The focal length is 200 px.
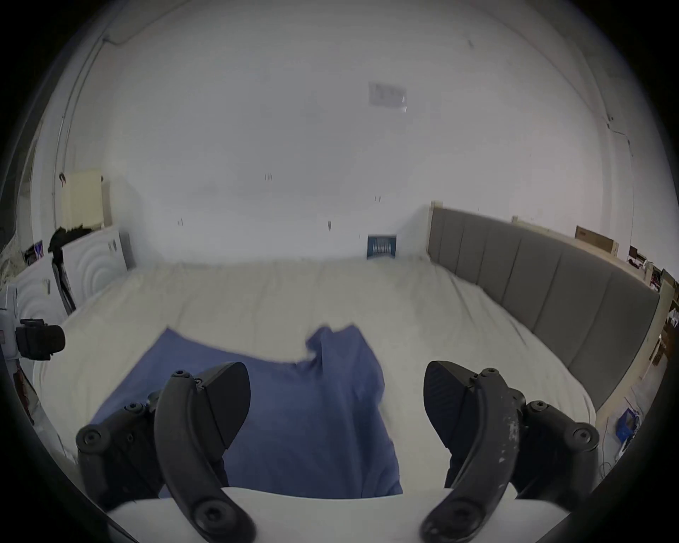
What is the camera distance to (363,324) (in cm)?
54.3

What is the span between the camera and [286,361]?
416 mm

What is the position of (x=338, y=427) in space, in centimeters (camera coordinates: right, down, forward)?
(-0.2, 26.7, 27.9)

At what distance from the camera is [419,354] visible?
0.428m

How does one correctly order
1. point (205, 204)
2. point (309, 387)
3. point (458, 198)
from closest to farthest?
1. point (309, 387)
2. point (205, 204)
3. point (458, 198)

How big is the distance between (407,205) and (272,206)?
787mm

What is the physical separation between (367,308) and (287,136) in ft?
3.208

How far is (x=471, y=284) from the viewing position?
67.5cm

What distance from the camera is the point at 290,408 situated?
308 millimetres

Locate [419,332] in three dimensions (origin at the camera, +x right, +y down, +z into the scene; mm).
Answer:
(216, 162, 498)

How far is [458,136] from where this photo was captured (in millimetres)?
954

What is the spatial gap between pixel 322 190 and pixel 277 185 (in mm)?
256

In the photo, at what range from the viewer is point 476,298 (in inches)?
23.30

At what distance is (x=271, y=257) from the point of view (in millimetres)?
1156

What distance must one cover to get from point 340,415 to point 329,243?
37.80 inches

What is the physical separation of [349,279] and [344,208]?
0.467m

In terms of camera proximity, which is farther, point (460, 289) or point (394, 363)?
point (460, 289)

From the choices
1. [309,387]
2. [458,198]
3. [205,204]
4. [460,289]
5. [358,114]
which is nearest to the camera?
[309,387]

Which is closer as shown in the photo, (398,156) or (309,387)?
(309,387)

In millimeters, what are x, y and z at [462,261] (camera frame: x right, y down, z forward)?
(529, -44, 765)

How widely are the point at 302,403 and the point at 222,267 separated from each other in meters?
0.910

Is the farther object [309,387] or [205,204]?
[205,204]

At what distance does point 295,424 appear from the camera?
27.8 cm
